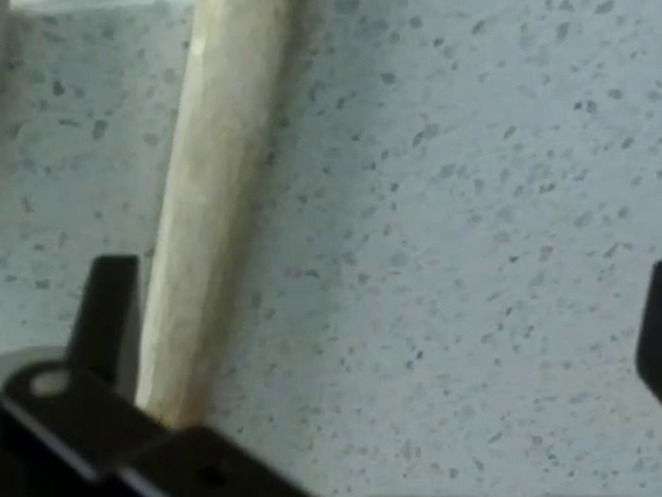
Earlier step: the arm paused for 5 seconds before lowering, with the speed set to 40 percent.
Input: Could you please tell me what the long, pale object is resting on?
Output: The long, pale object is resting on a light grey speckled surface.
Input: the depth at the wooden handle at (x=223, y=128)?
Output: About 0.203 metres
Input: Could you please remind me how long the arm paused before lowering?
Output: The arm paused for 5 seconds before lowering.
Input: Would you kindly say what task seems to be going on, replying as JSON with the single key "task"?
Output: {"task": "positioning the open gripper around or near a long, pale, wooden-looking object, possibly to pick it up"}
Input: How far into the scene is the spot at (x=654, y=324), counting from the camera?
Output: About 0.166 metres
Input: What depth does the camera see the spot at (x=489, y=336) at?
Output: About 0.264 metres
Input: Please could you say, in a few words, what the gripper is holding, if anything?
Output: Nothing appears to be held.
